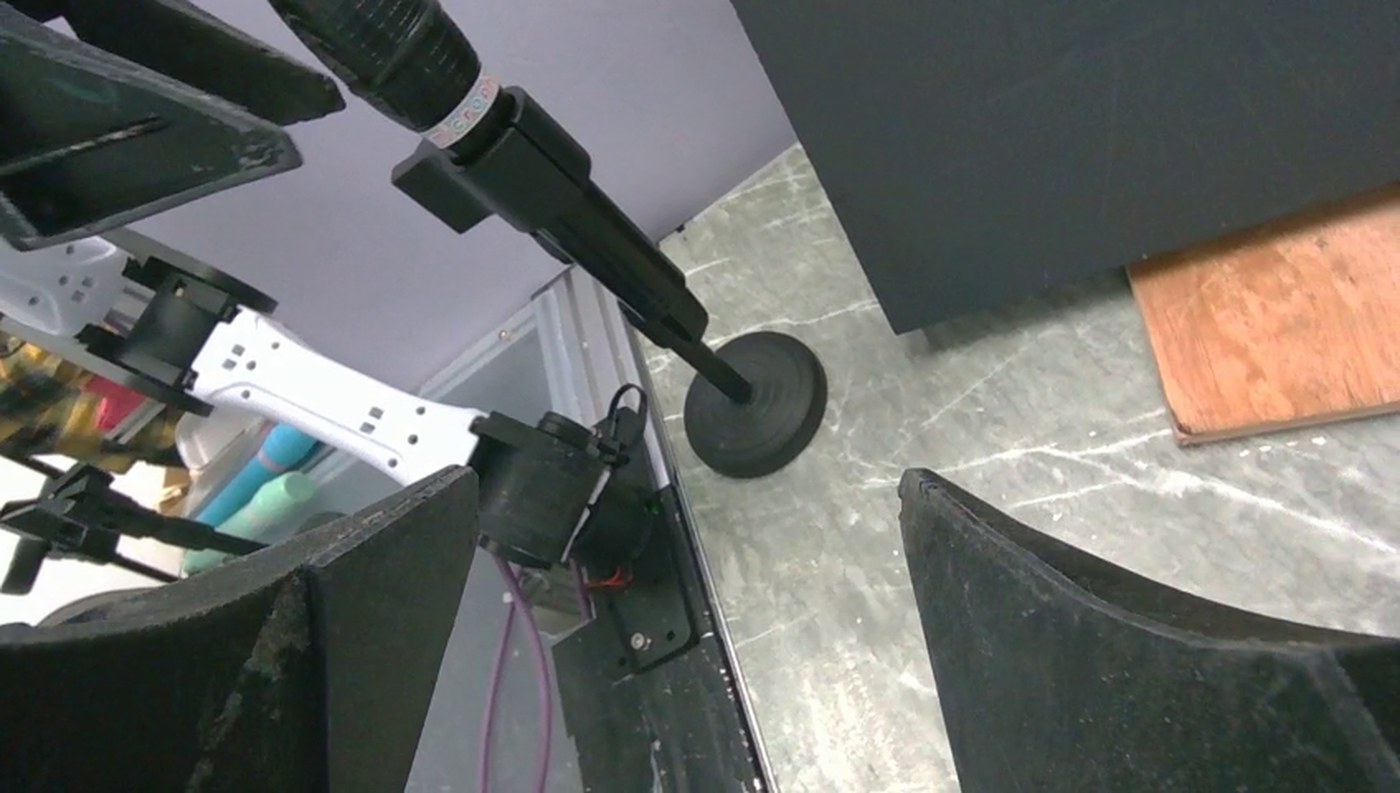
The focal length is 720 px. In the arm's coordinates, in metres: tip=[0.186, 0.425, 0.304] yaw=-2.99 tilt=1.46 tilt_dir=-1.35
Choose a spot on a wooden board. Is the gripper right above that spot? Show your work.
Wooden board: pixel (1270, 304)
Where the gripper would land: (1001, 695)
Offset right in the image ≈ 0.170 m
Offset up in the image ≈ 0.166 m
Image right, in the arm's axes = (cos(yaw), sin(yaw)) = (cos(-2.99), sin(-2.99)) = (-0.989, -0.151)
Image up, in the arm's axes = (-sin(yaw), cos(yaw)) = (0.151, -0.989)
Move = offset right * image right + offset up * image up = 0.170 * (-0.989, -0.151) + 0.166 * (0.151, -0.989) = (-0.143, -0.190) m
Target = tip + move = (0.186, 0.425) + (-0.143, -0.190) = (0.043, 0.235) m
Distance to move = sqrt((-0.143)^2 + (-0.190)^2) = 0.238 m
Lined up (within 0.02 m)? 0.238 >= 0.02, so no
